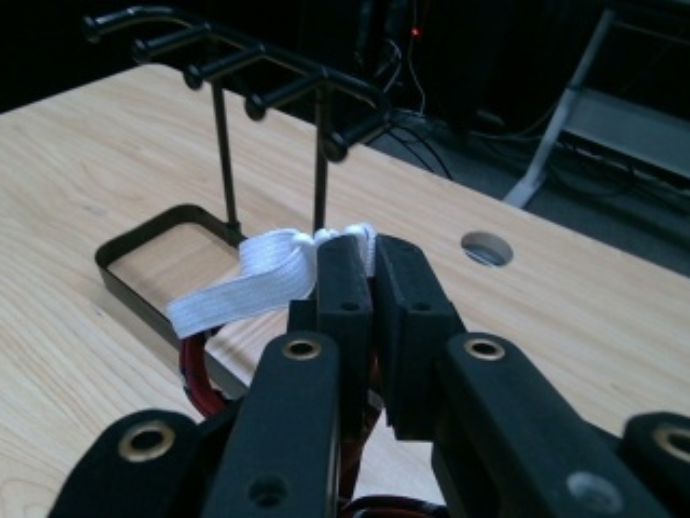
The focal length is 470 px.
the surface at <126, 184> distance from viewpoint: 460 mm
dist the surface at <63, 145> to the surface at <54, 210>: 117 mm
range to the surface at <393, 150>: 1820 mm
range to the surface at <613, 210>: 1710 mm
